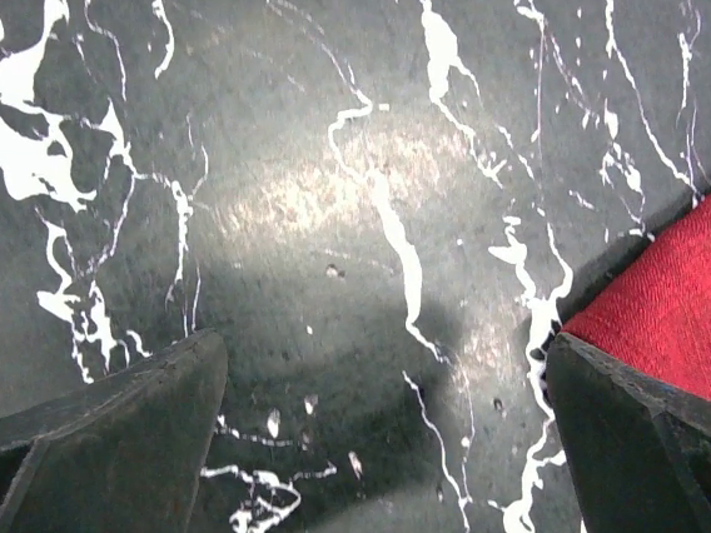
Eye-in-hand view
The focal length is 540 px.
**Question:** i need the depth for the spot at column 452, row 263
In mm, please.
**Answer:** ~174 millimeters

**Question:** I want to know how far the spot at column 520, row 199 is from the camera. In mm, please.
**Answer:** ~180 millimeters

**Question:** What's the straight distance from the spot at column 197, row 454 over to the spot at column 452, row 263? In mm, please.
**Answer:** ~94 millimeters

**Question:** Depth estimate for the spot at column 74, row 503, please. In mm, please.
**Answer:** ~82 millimeters

